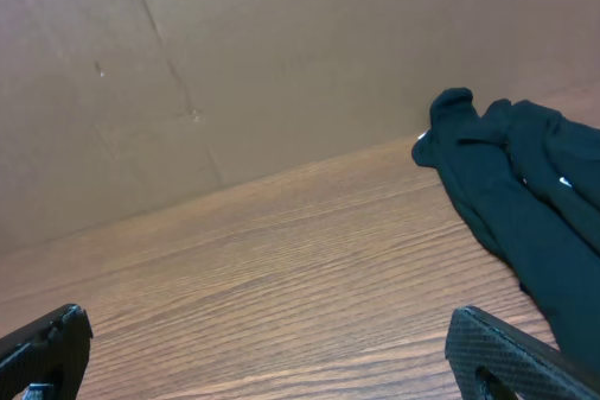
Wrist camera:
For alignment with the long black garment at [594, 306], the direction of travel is right.
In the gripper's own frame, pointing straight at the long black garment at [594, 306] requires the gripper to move down.
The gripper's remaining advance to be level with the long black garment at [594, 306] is 4.9 in.
